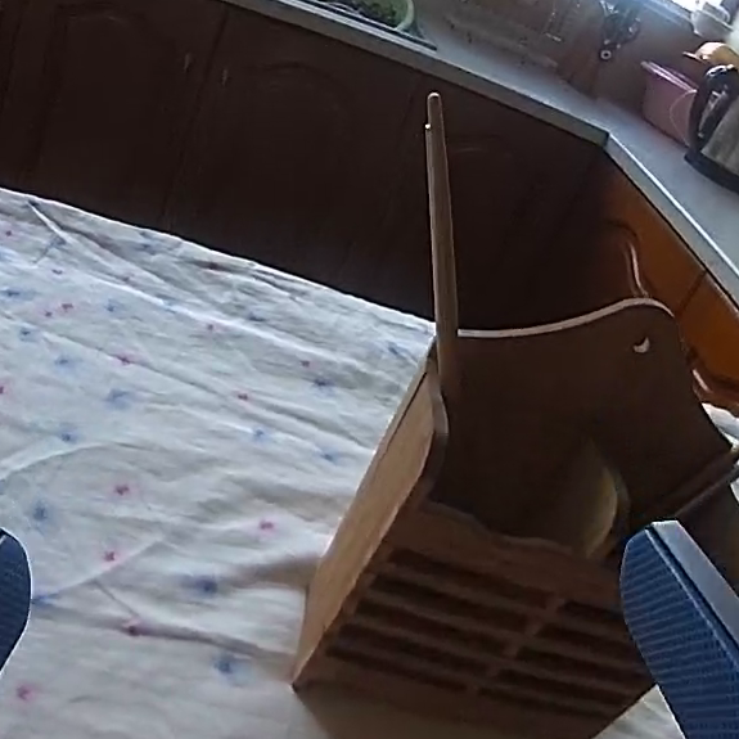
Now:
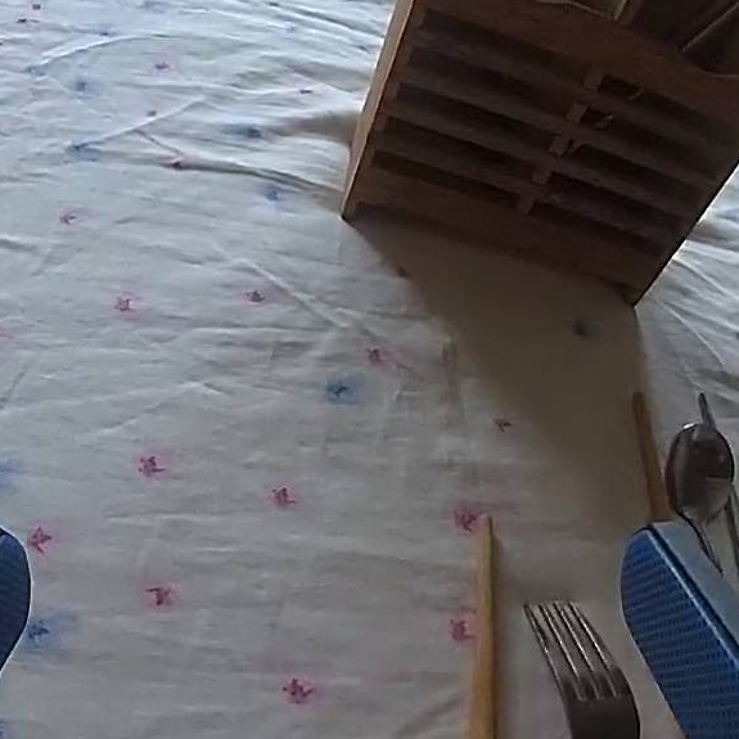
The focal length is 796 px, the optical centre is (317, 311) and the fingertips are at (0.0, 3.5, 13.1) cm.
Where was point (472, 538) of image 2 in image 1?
out of view
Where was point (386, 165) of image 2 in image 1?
[339, 656]
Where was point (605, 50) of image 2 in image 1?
[571, 581]
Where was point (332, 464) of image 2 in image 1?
out of view
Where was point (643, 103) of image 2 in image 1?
[601, 619]
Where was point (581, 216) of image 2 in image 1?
[528, 698]
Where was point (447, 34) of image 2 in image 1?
[414, 567]
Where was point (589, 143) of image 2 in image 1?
[543, 648]
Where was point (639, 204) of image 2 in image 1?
[587, 689]
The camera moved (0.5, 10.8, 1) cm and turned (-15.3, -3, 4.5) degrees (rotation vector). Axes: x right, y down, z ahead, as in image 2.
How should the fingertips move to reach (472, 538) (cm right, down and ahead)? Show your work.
In image 1: out of view, so can't triangulate
Depth by eye ≈ 23.1 cm
Right of the camera ≈ 4.7 cm
Down from the camera ≈ 6.9 cm
Offset = (right, down, depth) − fingertips = (4.7, 6.9, 23.1) − (0.0, 3.5, 13.1) = (4.7, 3.4, 10.0) cm
Between the fingers? no
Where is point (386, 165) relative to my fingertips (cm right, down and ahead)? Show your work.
In image 1: (339, 656)
Lens distortion: too large to triangulate
Depth by eye ≈ 30.4 cm
Right of the camera = (x − centre x) × depth / focal length = (386 − 317) × 30.4 / 796 = 2.6 cm
Down from the camera = (y − centre y) × depth / focal length = (165 − 311) × 30.4 / 796 = -5.6 cm
Offset = (right, down, depth) − fingertips = (2.6, -5.6, 30.4) − (0.0, 3.5, 13.1) = (2.6, -9.1, 17.3) cm
Between the fingers? no
